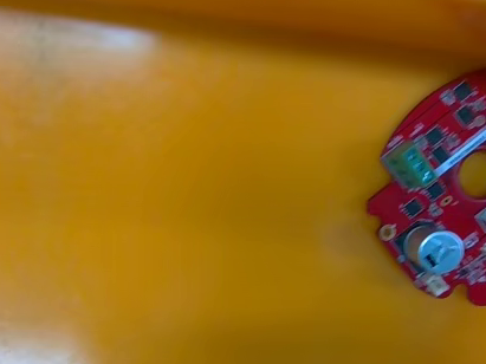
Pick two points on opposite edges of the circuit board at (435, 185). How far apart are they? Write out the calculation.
Real size ≈ 7.8 cm
Edge pixels: (435, 92), (435, 296)
Apparent size = 296 - 92 = 204 px
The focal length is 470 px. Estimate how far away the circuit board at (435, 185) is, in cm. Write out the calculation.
Depth = focal length × real size / apparent size = 470 × 7.8 / 204 = 18.0 cm
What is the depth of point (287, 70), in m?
0.169
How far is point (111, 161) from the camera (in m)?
0.174
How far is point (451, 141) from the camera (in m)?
0.175
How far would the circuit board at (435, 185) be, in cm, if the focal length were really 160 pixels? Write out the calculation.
Depth = focal length × real size / apparent size = 160 × 7.8 / 204 = 6.1 cm
